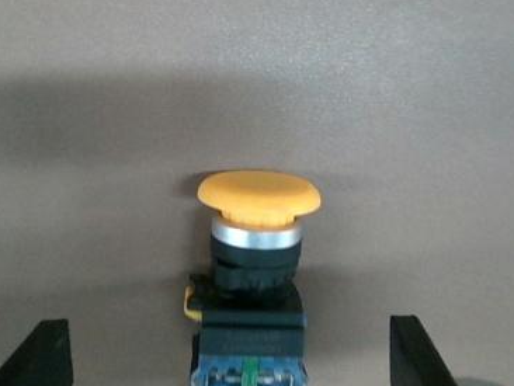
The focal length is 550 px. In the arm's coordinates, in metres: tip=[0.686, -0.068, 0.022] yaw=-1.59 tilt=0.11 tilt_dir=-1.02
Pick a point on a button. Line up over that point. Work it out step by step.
Button: pixel (252, 317)
Spot straight below the gripper: (230, 327)
Offset right in the image ≈ 0.006 m
Offset up in the image ≈ 0.005 m
Image right, in the arm's axes = (cos(yaw), sin(yaw)) = (cos(-1.59), sin(-1.59)) = (-0.019, -1.000)
Image up, in the arm's axes = (-sin(yaw), cos(yaw)) = (1.000, -0.019)
Move = offset right × image right + offset up × image up = 0.006 × (-0.019, -1.000) + 0.005 × (1.000, -0.019) = (0.005, -0.006) m
New position = tip + move = (0.686, -0.068) + (0.005, -0.006) = (0.691, -0.074) m
Distance to move = √(0.005² + (-0.006)²) = 0.008 m
Lined up before the move (within 0.02 m)? 0.008 < 0.02, so yes
